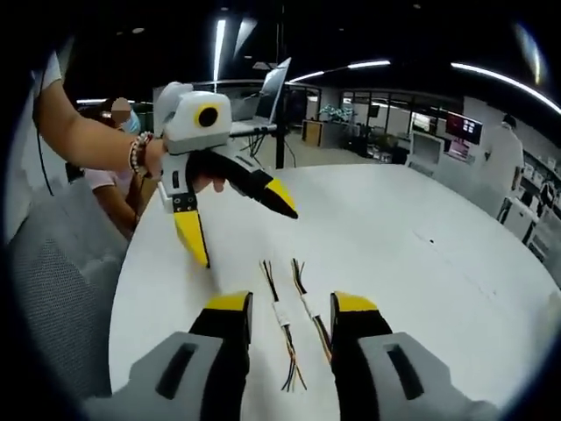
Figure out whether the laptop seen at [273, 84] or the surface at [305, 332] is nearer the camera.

The surface at [305, 332] is the nearer one.

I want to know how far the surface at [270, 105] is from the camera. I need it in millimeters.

The camera is 552 mm from the surface at [270, 105].

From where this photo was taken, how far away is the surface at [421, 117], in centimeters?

About 348.5 cm.

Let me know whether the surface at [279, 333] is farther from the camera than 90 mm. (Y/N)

Y.

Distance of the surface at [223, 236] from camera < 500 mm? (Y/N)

Y.

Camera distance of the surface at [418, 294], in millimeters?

That's 207 mm.

